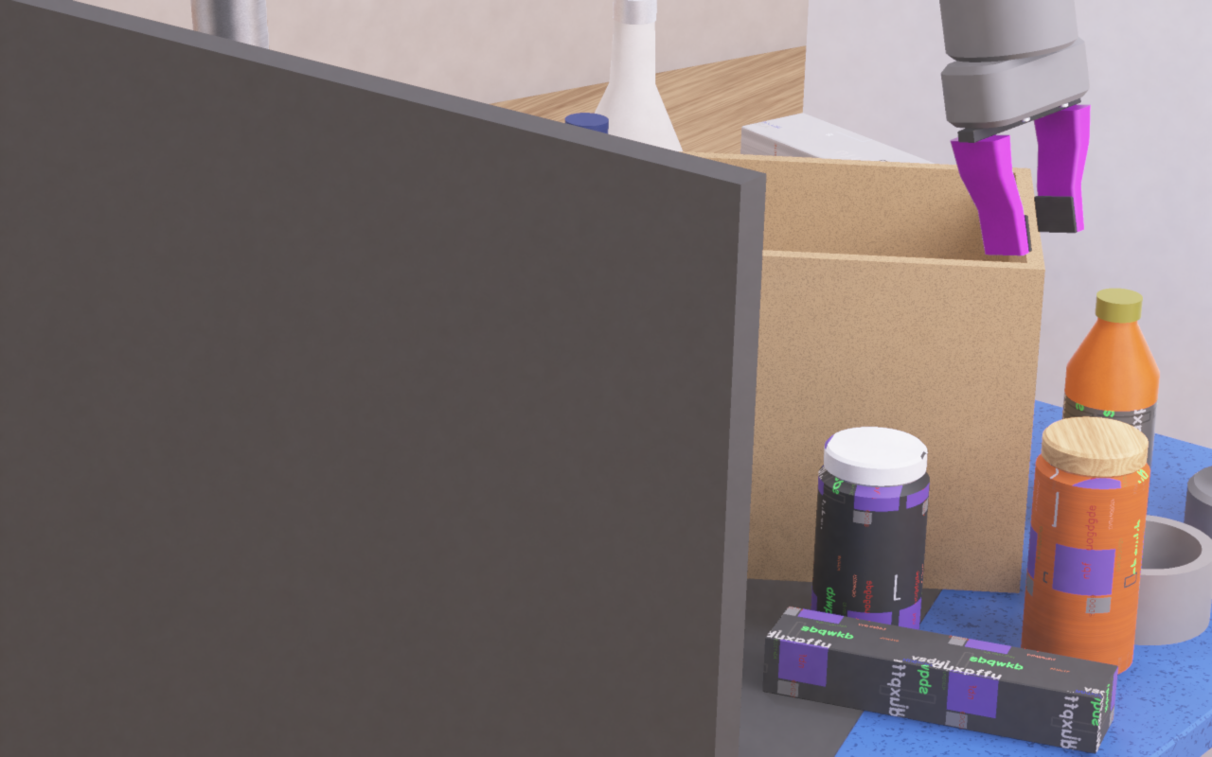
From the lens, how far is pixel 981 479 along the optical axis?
226.4 centimetres

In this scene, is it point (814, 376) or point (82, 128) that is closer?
point (82, 128)

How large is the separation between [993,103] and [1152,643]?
1.888ft

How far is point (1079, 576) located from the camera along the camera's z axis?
214.5 cm

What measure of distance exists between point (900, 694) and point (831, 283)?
269 mm

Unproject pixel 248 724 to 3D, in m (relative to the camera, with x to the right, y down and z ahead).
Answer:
(-0.182, 0.176, 1.823)

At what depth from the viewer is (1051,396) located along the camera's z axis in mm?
2730

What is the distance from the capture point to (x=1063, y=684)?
2088 millimetres

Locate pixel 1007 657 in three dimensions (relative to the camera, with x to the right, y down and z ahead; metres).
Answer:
(0.238, 0.165, 2.119)

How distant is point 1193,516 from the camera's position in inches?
93.50

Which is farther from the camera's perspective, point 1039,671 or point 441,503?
point 1039,671

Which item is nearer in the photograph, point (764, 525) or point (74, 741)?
point (74, 741)

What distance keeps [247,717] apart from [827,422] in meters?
0.559

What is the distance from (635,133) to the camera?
2.480 meters

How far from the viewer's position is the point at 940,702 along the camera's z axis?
2110 millimetres

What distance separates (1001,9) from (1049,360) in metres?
0.989

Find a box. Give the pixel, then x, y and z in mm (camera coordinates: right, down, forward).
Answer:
[940,679], at (196, 177, 2105)

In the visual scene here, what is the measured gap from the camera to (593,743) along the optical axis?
168.6 centimetres
